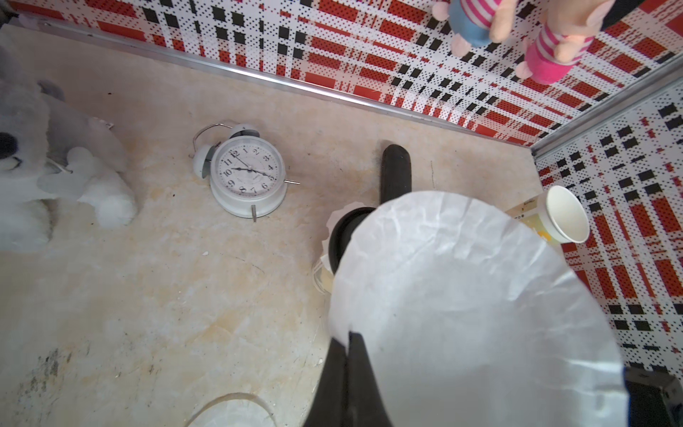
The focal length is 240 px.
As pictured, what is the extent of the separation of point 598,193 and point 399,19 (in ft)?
2.10

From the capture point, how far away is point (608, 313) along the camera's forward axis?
0.57 metres

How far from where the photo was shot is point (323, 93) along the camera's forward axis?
0.54 m

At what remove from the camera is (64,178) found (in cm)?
24.8

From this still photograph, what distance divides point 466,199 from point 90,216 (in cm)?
44.6

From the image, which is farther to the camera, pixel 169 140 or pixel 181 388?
pixel 169 140

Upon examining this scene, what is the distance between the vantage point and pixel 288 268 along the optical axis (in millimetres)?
377

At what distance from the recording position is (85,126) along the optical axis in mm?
293

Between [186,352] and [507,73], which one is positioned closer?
[186,352]

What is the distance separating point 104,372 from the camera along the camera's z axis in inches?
10.84

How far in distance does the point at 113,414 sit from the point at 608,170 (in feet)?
3.33

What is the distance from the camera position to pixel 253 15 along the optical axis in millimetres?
422

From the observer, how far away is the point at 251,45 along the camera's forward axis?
47.2cm

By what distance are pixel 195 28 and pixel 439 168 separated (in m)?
0.55

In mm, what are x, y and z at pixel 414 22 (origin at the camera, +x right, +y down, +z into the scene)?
(127, -322, 439)

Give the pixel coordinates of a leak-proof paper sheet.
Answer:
[474, 296]

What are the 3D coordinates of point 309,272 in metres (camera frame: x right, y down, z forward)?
(-0.057, 0.092, 0.385)
